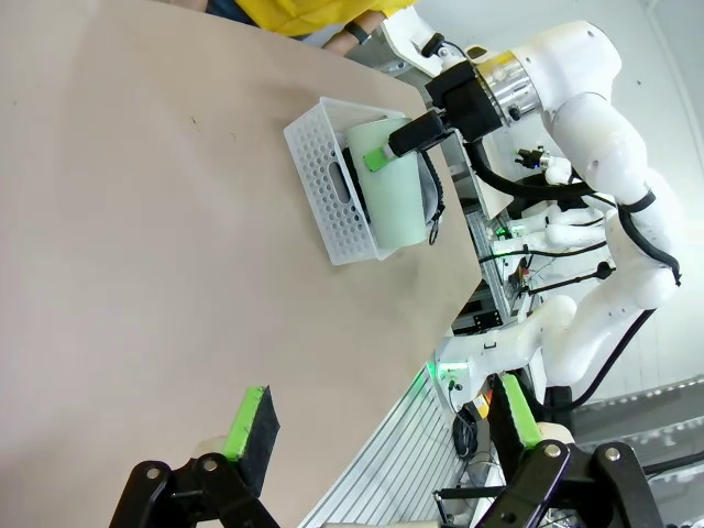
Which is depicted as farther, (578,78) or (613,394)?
(613,394)

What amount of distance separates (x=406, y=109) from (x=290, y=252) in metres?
0.651

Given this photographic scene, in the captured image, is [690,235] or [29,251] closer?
[29,251]

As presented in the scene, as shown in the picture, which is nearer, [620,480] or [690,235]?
[620,480]

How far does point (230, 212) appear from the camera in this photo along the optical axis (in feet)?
1.303

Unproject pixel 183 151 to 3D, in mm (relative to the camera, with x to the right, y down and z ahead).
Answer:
(-167, -116, 358)

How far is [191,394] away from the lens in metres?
0.310

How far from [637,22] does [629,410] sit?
3.026 m

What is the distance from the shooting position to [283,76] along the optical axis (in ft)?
1.748

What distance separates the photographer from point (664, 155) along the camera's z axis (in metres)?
2.294

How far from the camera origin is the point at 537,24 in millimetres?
2511

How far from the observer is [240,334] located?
0.372 metres

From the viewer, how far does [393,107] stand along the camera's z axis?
87.5 cm

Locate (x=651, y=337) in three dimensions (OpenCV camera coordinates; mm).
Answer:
(2419, 545, 2575)

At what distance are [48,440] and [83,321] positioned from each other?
91 millimetres

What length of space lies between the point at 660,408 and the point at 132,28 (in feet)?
11.159

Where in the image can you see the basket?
(331,193)

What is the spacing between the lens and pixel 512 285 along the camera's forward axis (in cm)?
196.7
